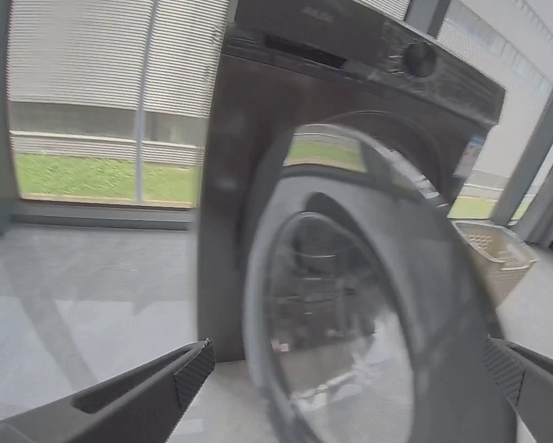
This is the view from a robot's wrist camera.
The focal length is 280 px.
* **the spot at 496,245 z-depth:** 105 cm
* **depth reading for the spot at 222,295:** 57 cm
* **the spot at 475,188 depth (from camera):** 161 cm
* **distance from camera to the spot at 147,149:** 102 cm
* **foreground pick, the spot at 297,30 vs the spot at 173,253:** the spot at 297,30
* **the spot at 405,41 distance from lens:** 35 cm
